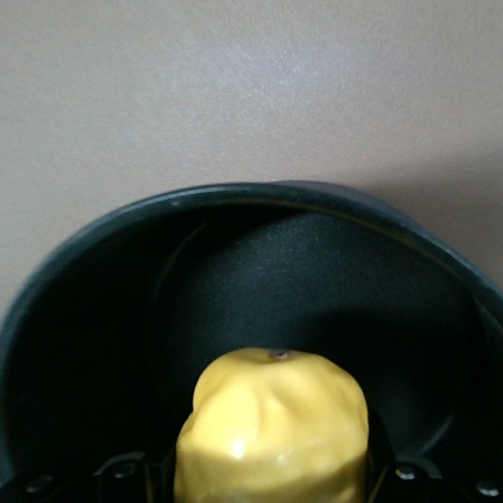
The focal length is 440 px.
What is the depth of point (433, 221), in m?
0.184
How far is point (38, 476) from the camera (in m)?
0.110
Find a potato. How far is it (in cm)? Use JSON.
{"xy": [273, 446], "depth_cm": 11.1}
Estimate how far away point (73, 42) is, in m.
0.183
